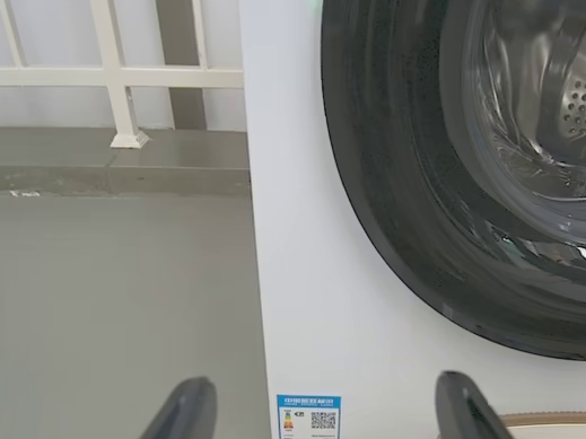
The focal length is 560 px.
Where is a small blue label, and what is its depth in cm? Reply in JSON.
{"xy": [311, 414], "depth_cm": 54.8}
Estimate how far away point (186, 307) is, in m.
0.830
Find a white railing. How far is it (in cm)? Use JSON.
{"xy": [114, 76], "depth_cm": 102.2}
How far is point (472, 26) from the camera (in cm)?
35.9
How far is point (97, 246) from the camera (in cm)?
95.7
